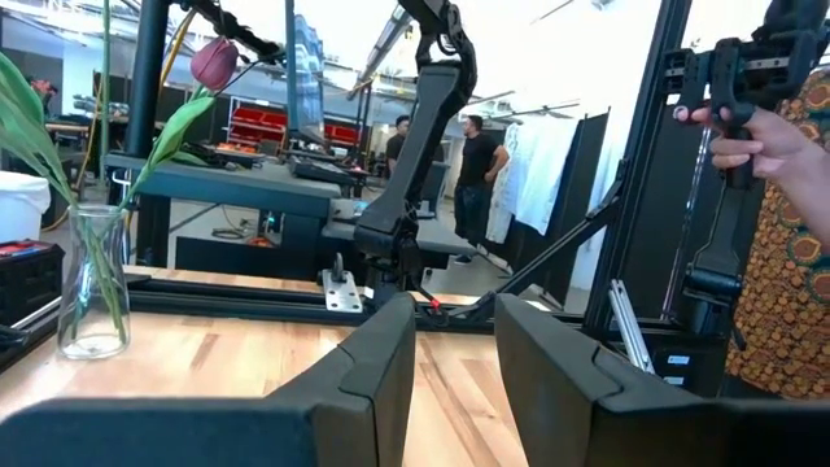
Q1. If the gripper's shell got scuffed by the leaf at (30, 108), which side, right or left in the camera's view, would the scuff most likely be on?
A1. Left.

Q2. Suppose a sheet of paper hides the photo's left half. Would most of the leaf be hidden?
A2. Yes.

